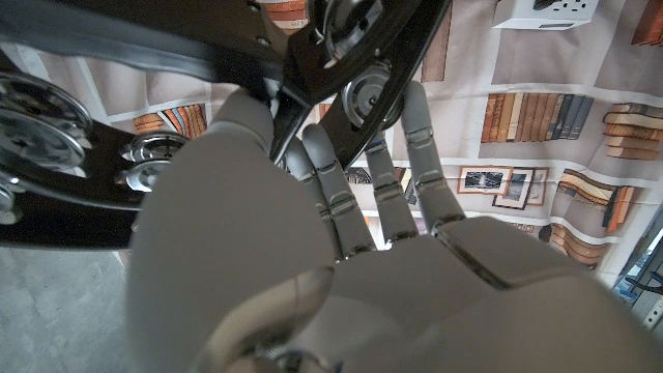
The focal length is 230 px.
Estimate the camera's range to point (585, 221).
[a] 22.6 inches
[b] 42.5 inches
a
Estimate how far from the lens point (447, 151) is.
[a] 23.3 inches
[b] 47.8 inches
a
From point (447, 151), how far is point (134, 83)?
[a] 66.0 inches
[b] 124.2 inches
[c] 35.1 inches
c
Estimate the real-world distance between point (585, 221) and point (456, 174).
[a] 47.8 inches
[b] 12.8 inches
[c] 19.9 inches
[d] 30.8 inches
b
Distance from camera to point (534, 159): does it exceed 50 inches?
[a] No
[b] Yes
a
